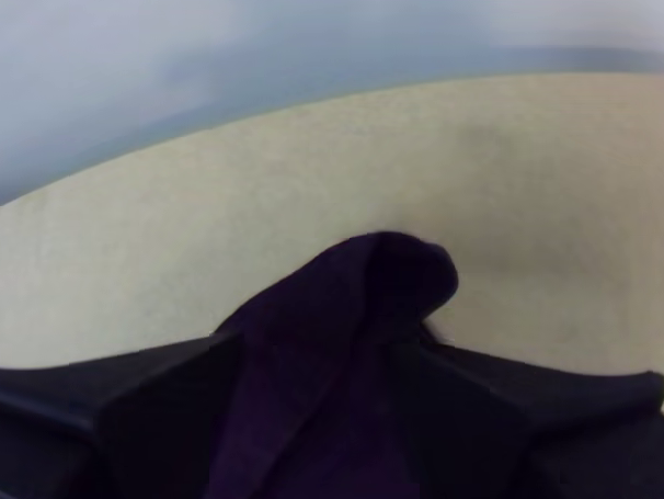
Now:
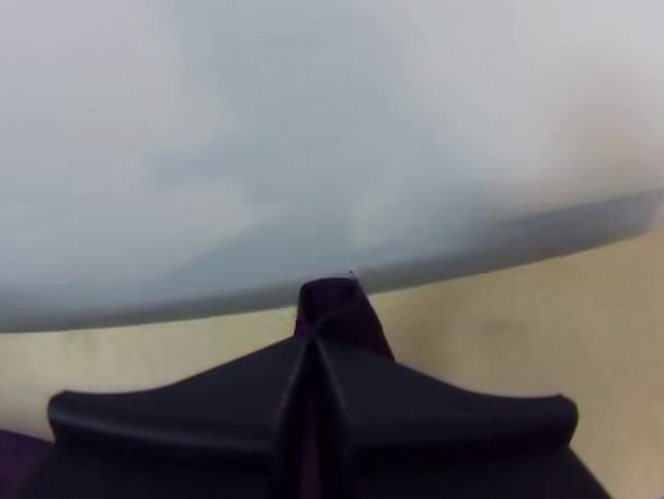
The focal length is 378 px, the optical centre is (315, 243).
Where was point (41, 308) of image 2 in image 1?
[5, 186]
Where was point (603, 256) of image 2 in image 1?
[600, 81]
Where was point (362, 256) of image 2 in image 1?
[327, 75]
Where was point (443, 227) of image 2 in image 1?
[415, 42]
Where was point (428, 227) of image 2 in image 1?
[399, 41]
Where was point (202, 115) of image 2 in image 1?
out of view
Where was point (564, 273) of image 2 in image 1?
[557, 88]
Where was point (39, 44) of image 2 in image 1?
out of view
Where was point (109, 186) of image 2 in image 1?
[52, 18]
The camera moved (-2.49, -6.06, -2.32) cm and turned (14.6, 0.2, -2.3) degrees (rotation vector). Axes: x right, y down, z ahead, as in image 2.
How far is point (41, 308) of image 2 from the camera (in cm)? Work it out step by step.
Match in image 1: (5, 186)
Lens distortion: too large to triangulate
Estimated depth ~ 29.0 cm
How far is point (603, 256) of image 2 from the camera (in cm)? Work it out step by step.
Match in image 1: (600, 81)
Lens distortion: too large to triangulate
Estimated depth ~ 22.2 cm
